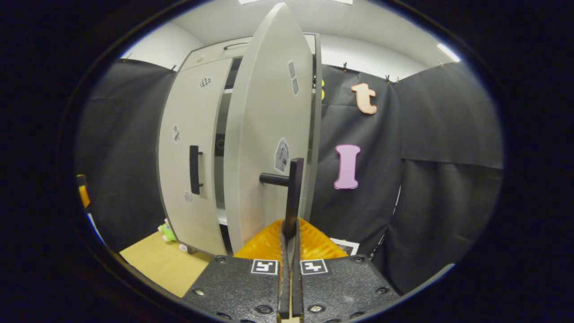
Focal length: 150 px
Query: Tell me how far it is between the spot at (243, 226) and the spot at (340, 268). [cm] Number only.
Result: 9.3
Query: For this image, determine the depth of the spot at (243, 226). [cm] Number only.
Result: 11.5
Query: Give the range difference of the spot at (363, 203) relative to the spot at (199, 115). [cm] Number only.
Result: 53.5
Query: Between the spot at (366, 216) and the spot at (178, 149), which is further from where the shot was taken?
Result: spot at (366, 216)
